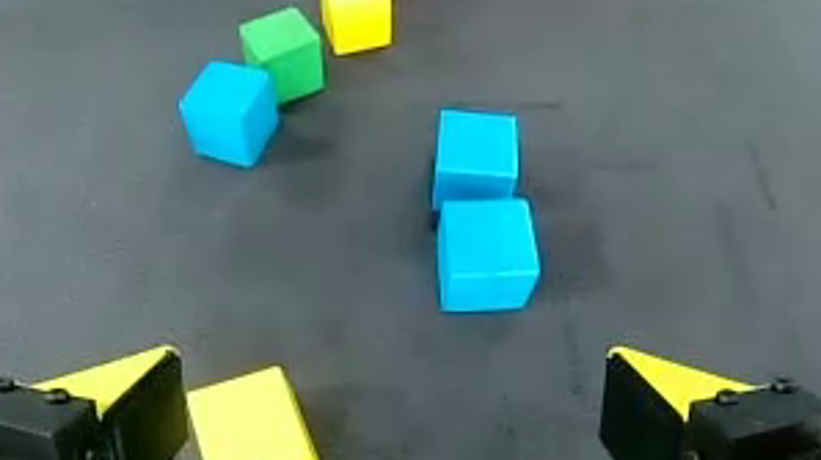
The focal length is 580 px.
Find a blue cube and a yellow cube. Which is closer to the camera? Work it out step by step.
Blue cube: pixel (227, 106), depth: about 22.5 cm
Yellow cube: pixel (252, 436), depth: about 14.4 cm
Depths: 14.4 < 22.5
Answer: yellow cube
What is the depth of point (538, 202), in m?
0.236
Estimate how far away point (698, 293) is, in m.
0.209
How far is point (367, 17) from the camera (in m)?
0.281
